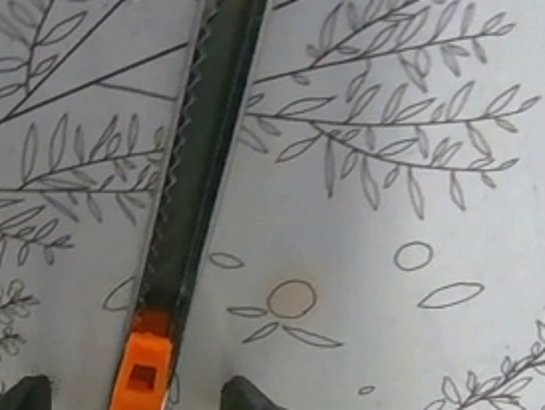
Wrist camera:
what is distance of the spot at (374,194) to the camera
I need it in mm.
137 mm
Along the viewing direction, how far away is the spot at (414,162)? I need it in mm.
136 mm
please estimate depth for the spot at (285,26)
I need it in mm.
125 mm
